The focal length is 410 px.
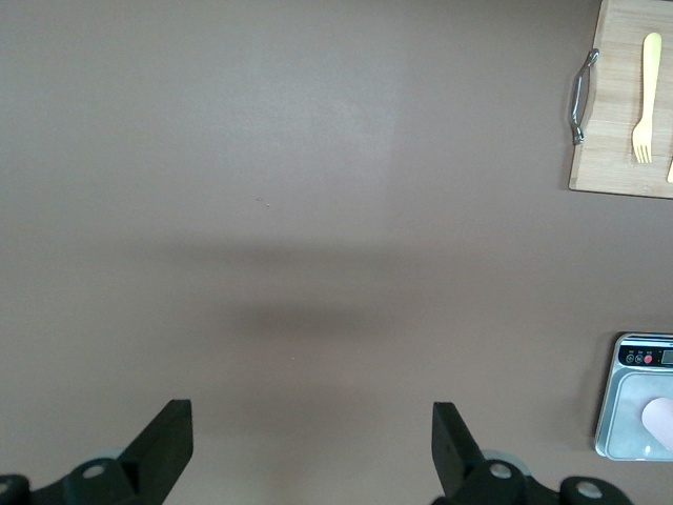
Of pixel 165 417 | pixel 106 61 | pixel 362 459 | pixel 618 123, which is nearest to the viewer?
pixel 165 417

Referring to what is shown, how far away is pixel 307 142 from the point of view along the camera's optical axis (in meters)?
0.517

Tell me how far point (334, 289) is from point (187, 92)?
31.1cm

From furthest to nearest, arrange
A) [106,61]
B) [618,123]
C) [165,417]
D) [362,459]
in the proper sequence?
[362,459], [618,123], [106,61], [165,417]

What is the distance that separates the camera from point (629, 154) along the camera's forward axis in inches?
21.69

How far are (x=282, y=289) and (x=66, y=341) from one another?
297mm

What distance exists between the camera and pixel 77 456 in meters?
0.576

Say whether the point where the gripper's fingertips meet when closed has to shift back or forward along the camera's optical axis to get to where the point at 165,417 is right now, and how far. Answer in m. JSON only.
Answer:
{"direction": "back", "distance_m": 0.030}

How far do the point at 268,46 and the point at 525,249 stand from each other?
0.432m

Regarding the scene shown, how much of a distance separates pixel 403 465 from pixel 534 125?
528 mm

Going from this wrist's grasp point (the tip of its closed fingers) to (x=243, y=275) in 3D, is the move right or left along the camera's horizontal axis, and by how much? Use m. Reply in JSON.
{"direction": "left", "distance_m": 0.118}

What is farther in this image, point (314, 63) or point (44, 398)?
point (44, 398)

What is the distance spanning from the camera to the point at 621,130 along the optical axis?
54.3 centimetres

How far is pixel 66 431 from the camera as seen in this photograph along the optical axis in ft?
1.862

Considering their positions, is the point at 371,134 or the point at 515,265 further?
the point at 515,265

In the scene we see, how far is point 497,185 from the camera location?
54.9 centimetres

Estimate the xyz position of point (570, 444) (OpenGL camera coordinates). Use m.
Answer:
(0.367, -0.298, -0.642)

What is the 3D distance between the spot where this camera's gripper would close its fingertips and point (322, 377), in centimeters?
43.3

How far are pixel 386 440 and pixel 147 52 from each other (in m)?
0.614

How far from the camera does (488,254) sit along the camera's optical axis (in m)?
0.568

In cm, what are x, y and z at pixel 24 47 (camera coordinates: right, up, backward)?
(-36.4, 24.2, -46.9)

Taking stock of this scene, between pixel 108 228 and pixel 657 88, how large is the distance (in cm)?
74.0

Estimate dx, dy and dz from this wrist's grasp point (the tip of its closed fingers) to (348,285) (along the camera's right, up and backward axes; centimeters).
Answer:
(2.2, 2.3, -39.5)

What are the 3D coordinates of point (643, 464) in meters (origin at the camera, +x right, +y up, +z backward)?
(0.496, -0.339, -0.662)

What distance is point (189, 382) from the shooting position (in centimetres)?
56.8

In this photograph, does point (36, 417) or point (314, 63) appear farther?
point (36, 417)

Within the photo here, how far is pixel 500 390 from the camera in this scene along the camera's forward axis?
612mm
